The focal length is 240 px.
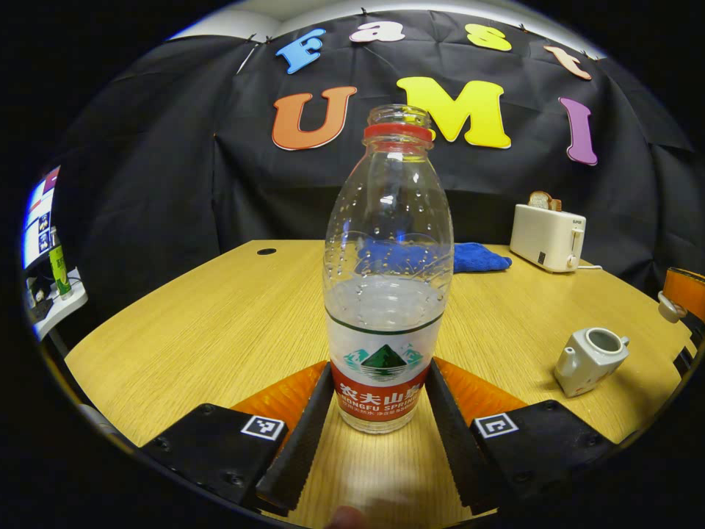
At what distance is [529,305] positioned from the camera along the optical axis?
271 millimetres

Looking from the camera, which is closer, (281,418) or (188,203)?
(281,418)

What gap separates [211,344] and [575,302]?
53.6 cm

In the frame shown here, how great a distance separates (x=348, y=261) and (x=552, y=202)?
0.607m

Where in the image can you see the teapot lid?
(667, 307)

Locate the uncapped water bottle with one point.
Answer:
[384, 294]

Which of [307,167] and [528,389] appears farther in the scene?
[307,167]

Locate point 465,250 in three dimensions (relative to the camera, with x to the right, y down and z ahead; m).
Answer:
(0.249, -0.036, 0.474)

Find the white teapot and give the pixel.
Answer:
(590, 360)

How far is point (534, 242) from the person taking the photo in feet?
1.385

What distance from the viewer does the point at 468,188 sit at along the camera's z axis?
57.0cm

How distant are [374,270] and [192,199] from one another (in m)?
0.874

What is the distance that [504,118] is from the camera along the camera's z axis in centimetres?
46.8

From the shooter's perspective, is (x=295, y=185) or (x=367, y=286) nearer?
(x=367, y=286)

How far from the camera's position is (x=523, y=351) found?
7.17 inches

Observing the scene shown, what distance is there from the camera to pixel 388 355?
3.72 inches

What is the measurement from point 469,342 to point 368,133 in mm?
233

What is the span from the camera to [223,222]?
0.774 meters

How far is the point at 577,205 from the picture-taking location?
1.616 feet

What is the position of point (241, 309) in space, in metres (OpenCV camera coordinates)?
(-0.156, 0.070, 0.298)
